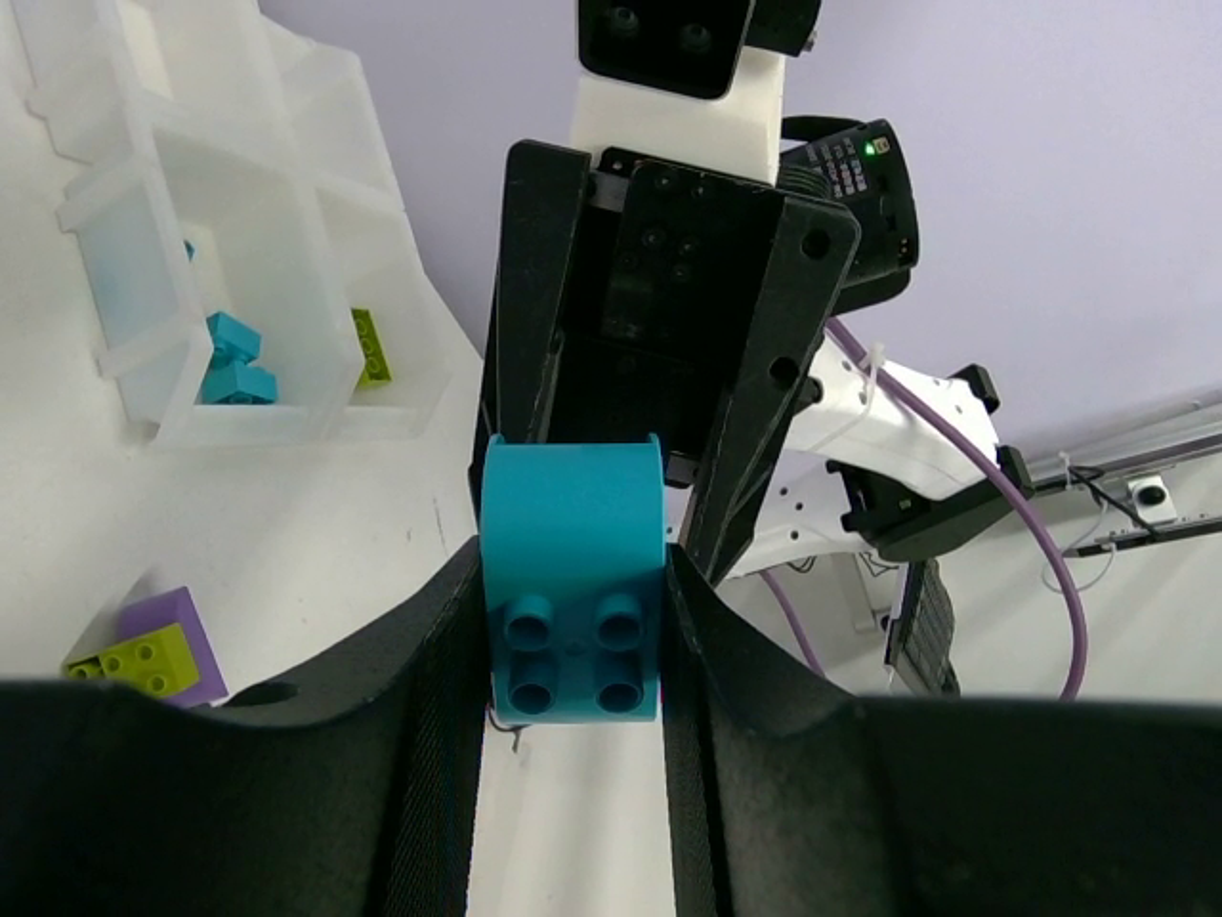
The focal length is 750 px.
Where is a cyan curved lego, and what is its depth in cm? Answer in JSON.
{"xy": [573, 608], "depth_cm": 12.5}
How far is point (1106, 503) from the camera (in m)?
0.792
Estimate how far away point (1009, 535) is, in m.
1.008
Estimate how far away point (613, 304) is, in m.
0.200
